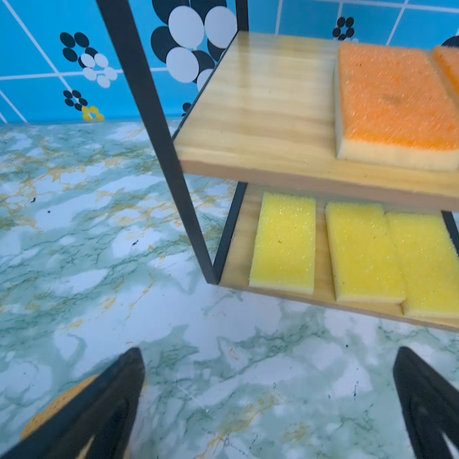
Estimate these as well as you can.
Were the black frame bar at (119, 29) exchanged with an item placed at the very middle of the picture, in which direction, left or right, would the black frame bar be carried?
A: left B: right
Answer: B
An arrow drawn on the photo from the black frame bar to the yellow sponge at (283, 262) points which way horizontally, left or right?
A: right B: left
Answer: A
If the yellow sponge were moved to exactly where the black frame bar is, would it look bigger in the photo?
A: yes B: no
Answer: A
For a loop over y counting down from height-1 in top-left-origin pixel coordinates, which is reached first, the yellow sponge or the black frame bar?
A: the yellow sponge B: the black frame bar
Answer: A
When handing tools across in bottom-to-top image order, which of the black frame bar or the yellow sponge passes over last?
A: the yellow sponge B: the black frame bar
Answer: B
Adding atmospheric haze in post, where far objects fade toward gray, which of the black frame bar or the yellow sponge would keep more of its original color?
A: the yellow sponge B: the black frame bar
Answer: B
